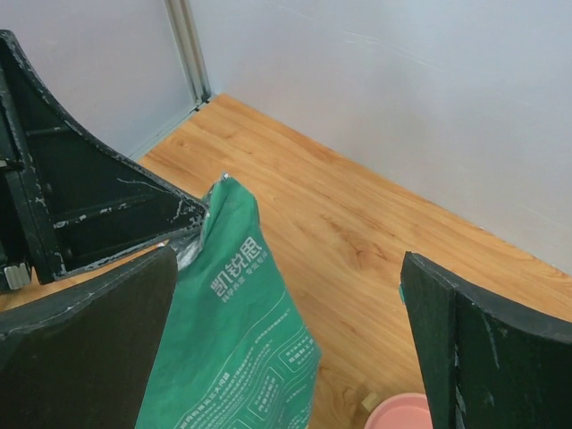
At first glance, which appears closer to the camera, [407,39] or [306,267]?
[407,39]

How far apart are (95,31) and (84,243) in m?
0.533

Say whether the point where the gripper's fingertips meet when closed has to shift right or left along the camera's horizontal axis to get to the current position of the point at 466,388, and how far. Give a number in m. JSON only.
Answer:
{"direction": "right", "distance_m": 0.042}

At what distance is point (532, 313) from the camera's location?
82 millimetres

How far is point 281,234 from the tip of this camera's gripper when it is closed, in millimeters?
462

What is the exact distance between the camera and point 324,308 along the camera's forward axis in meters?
0.543

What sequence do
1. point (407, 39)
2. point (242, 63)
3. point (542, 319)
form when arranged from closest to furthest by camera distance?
1. point (542, 319)
2. point (407, 39)
3. point (242, 63)

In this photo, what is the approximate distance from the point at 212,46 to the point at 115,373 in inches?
27.99

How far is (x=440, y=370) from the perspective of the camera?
0.343ft

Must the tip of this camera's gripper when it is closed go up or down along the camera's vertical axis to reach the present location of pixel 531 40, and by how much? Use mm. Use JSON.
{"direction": "up", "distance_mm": 196}

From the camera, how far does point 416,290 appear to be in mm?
126

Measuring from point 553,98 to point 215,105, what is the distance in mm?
581

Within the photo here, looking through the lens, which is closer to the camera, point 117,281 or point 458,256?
point 117,281

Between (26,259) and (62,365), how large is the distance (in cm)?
9.5

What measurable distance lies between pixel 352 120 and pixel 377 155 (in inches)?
2.89

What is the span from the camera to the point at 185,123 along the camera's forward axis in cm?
75.2

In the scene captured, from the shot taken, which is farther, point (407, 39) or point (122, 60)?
point (122, 60)

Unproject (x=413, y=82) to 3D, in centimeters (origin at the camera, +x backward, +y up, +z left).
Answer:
(-49.9, 17.5, -17.0)

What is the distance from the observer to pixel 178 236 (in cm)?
20.8

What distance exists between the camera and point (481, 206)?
0.575m

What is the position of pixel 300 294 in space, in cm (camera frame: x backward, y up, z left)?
(-55.7, -11.6, -2.2)

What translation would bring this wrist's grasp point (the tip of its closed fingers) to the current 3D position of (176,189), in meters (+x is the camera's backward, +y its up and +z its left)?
(-0.056, 0.031, 0.058)

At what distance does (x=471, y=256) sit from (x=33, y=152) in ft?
1.906

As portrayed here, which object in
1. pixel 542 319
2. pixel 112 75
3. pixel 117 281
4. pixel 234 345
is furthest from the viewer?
pixel 112 75

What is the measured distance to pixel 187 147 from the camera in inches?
28.25

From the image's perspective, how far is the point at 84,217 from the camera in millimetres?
176

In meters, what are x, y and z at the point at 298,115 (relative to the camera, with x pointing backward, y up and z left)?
(-0.699, 0.180, -0.025)
